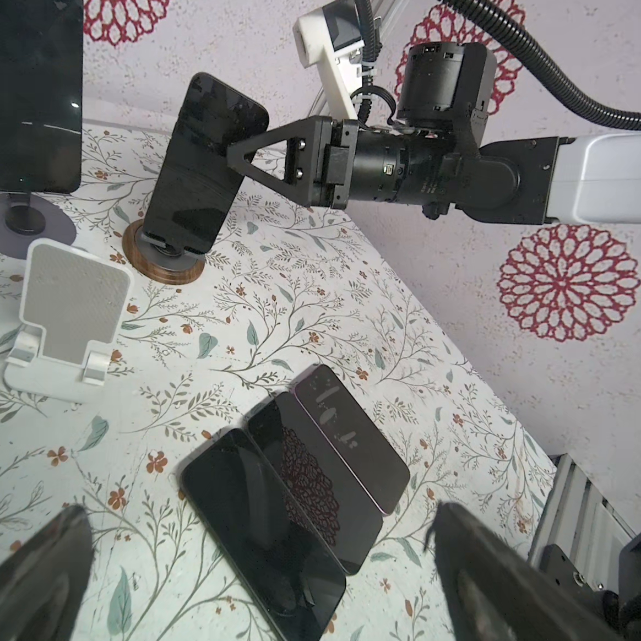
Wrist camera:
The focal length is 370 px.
Horizontal and vertical move so the jaws point at the phone at 193,175? [cm] Approximately 6.3 centimetres to the left and 4.2 centimetres up.
Find the distance between the phone at 193,175 and the camera. [cm] The depth is 33.7 centimetres.
